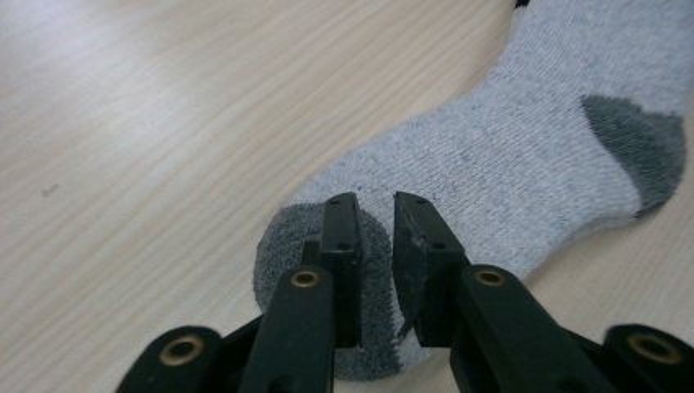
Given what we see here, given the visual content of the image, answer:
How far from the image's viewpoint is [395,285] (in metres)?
0.11

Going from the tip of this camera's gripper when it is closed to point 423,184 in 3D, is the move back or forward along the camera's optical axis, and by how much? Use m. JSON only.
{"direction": "forward", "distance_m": 0.042}

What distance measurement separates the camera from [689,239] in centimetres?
16.3

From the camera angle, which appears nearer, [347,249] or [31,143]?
[347,249]

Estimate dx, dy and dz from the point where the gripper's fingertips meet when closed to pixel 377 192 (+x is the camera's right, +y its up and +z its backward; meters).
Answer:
(0.003, 0.009, -0.039)

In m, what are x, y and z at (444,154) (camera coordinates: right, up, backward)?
(0.044, 0.019, -0.161)

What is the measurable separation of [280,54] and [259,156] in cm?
7.8

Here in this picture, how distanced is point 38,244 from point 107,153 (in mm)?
58

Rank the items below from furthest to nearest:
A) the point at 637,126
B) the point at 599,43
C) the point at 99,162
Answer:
the point at 99,162 > the point at 599,43 > the point at 637,126

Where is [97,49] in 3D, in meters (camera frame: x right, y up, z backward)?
(-0.171, 0.101, -0.242)

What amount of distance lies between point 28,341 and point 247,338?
15.7 cm

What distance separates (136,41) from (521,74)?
0.805ft

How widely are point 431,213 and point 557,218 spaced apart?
78 millimetres

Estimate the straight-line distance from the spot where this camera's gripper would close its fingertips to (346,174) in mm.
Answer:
48

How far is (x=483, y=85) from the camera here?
0.18 metres

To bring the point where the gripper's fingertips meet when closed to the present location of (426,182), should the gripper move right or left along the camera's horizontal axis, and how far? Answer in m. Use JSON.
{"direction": "right", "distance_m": 0.025}

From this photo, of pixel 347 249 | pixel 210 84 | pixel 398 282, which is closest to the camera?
pixel 347 249

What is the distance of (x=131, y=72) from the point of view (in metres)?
0.23

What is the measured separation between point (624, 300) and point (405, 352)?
104mm

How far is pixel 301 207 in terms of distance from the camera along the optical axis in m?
0.15

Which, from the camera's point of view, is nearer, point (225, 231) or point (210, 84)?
point (225, 231)

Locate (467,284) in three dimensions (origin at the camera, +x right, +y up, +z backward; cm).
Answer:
(2.3, -1.7, -6.9)

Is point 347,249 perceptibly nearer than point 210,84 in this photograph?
Yes

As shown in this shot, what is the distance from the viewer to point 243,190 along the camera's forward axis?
0.18 m

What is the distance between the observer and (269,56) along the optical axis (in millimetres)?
229

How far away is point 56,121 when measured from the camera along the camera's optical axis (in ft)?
0.70

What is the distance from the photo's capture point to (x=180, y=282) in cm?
16.5
